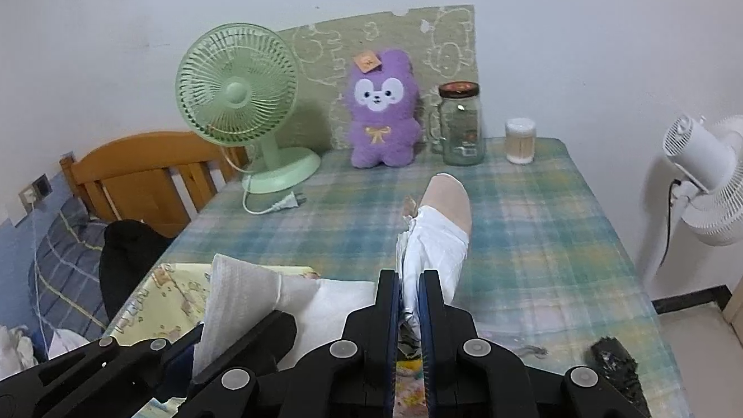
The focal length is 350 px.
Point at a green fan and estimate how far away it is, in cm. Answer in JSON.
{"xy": [236, 78], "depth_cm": 47.3}
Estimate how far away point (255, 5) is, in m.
0.595
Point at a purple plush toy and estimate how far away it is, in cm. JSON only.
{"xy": [382, 98], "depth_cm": 60.3}
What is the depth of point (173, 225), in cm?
91.8
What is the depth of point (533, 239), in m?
0.422
